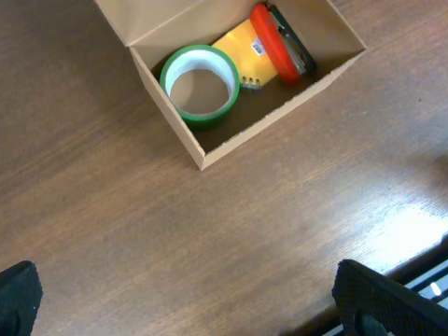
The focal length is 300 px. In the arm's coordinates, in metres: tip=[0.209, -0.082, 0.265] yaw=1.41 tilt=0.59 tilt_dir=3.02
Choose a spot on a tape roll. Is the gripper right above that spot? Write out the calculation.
Tape roll: pixel (195, 57)
Spot straight below the gripper: (197, 227)
Error right in the picture ≈ -0.003 m
Error up in the picture ≈ 0.198 m
Picture right, in the arm's axes = (cos(yaw), sin(yaw)) = (cos(1.41), sin(1.41)) = (0.160, 0.987)
Picture up, in the arm's axes = (-sin(yaw), cos(yaw)) = (-0.987, 0.160)
Move = error right * picture right + error up * picture up = -0.003 * (0.160, 0.987) + 0.198 * (-0.987, 0.160) = (-0.196, 0.029) m
Target = tip + move = (0.209, -0.082) + (-0.196, 0.029) = (0.013, -0.053) m
Length of the move = sqrt((-0.196)^2 + 0.029^2) = 0.198 m
Lined up (within 0.02 m)? 0.198 >= 0.02, so no
